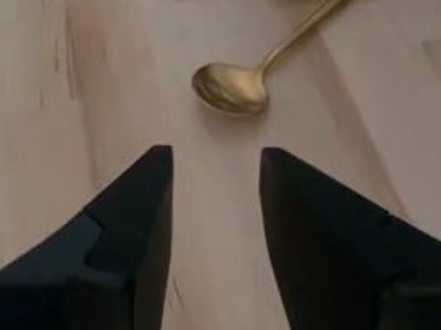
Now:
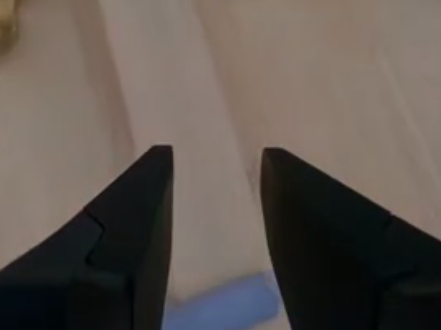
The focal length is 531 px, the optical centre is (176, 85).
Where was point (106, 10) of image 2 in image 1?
[345, 72]
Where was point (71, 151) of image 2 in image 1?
hidden
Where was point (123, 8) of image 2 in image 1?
[360, 69]
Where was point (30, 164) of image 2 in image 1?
hidden
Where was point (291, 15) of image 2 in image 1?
out of view
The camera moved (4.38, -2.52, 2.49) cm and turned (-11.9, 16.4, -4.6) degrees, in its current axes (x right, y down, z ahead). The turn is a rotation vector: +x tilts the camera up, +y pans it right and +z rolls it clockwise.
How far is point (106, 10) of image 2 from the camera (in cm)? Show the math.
Same point in image 1: (345, 72)
Lens distortion: small
Corrected for the turn = (345, 72) rotated by (11.9, -16.4, 4.6) degrees = (194, -30)
Parallax in x = 194 - 106 = 88 px
Pixels from centre = 194 - 176 = 18 px
Depth = (focal length × move right - pixels from centre × move ahead) / parallax = (531 × 4.38 - 18 × 2.49) / 88 = (2325.78 - 44.82) / 88 = 2280.96 / 88 = 25.9 cm
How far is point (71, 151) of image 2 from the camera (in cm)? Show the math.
Same point in image 1: hidden, so can't triangulate
Depth by eye ≈ 23.1 cm
